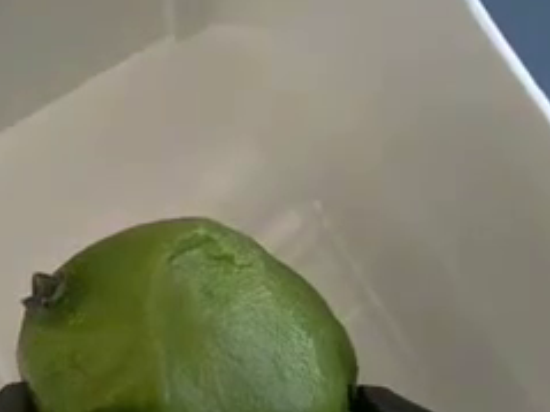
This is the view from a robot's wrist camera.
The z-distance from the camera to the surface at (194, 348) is 91 millimetres.
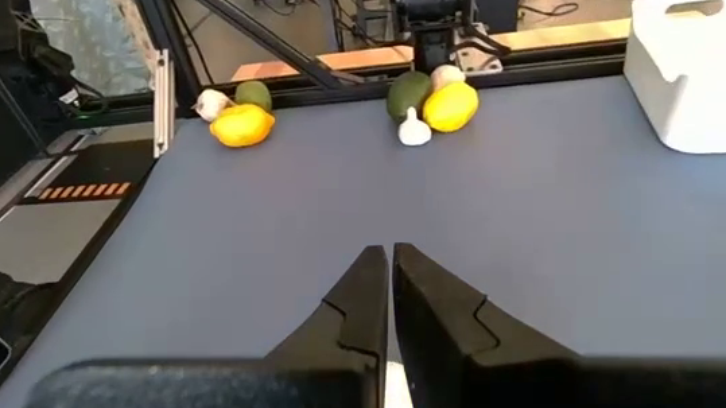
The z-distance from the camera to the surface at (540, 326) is 319 millimetres.
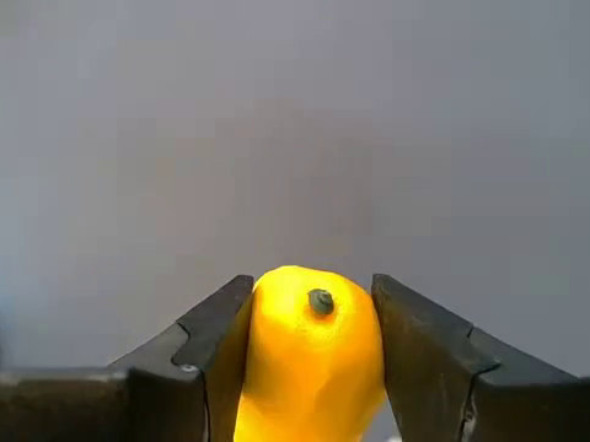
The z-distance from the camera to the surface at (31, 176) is 239 millimetres.
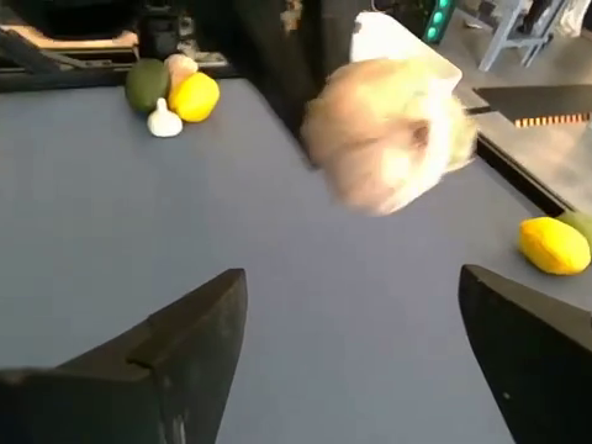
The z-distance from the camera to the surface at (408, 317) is 353 millimetres.
